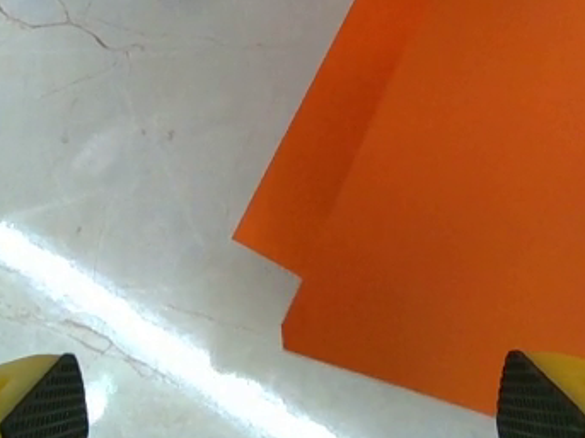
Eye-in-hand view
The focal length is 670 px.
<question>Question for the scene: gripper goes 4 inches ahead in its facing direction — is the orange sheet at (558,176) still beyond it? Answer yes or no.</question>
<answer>no</answer>
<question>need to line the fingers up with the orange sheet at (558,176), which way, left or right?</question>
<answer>The orange sheet at (558,176)? right.</answer>
